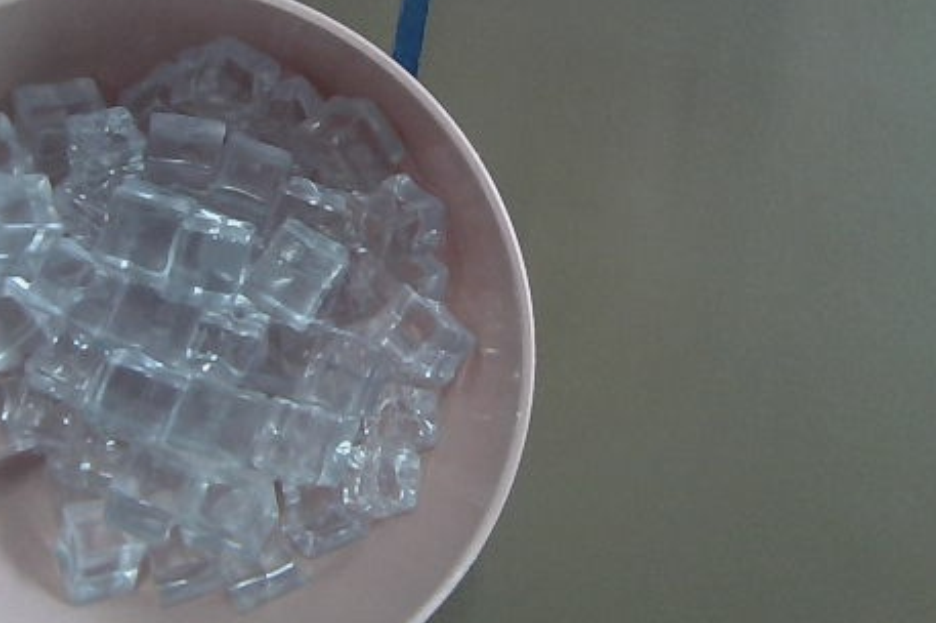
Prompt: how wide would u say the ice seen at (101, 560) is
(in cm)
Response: roughly 2.5 centimetres

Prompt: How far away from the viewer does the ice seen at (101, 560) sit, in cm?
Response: roughly 29.2 centimetres

